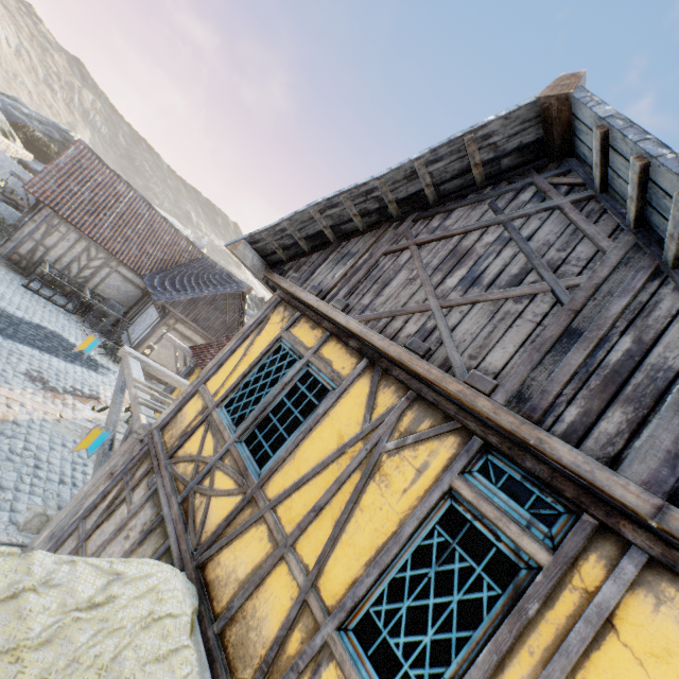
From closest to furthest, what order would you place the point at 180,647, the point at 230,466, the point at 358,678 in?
the point at 358,678
the point at 180,647
the point at 230,466

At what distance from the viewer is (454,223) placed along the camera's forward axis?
3896mm

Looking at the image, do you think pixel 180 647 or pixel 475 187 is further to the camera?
pixel 475 187

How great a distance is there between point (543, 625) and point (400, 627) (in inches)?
34.9

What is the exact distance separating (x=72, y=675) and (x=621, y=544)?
128 inches

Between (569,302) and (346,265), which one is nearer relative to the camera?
(569,302)

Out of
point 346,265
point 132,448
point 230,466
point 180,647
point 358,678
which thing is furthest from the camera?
point 132,448

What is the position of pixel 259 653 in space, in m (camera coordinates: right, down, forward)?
(-0.63, 2.46, 2.66)

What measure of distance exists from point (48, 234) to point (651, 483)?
20.0 meters

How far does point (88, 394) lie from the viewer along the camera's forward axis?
1070cm

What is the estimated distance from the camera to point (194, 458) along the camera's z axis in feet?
14.2

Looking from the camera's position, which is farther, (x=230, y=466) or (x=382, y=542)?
(x=230, y=466)

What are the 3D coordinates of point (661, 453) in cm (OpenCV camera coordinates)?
(179, 63, 188)

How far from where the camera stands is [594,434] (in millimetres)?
2121

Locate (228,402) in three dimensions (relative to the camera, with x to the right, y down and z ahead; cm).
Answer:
(-151, 86, 463)

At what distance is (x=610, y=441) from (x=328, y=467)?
221 centimetres

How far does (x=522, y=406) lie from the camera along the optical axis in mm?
2428

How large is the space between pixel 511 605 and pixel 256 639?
2007mm

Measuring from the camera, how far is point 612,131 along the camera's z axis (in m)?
2.58

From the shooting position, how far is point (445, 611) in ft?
7.28

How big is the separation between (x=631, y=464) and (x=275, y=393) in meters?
3.34

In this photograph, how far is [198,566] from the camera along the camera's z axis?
340 cm

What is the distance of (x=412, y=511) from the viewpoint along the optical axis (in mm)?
2658
